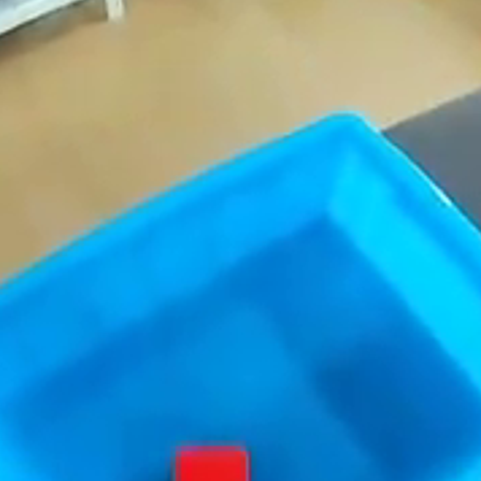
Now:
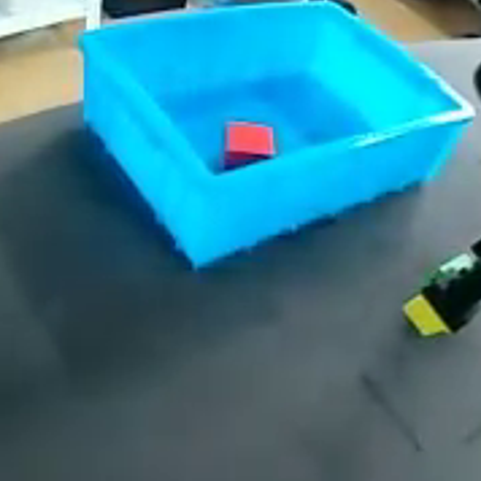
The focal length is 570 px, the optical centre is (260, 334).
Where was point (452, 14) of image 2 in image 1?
out of view
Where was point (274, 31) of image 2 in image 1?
[251, 192]
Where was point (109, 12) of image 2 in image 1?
out of view
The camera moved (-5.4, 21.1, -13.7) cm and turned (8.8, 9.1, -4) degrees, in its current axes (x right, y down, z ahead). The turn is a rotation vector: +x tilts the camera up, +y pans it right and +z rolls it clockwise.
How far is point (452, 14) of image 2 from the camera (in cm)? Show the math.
In image 1: out of view, so can't triangulate
Depth by eye ≈ 244.6 cm
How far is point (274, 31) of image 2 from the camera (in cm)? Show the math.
In image 1: (251, 192)
Lens distortion: too large to triangulate
Depth by eye ≈ 40.3 cm
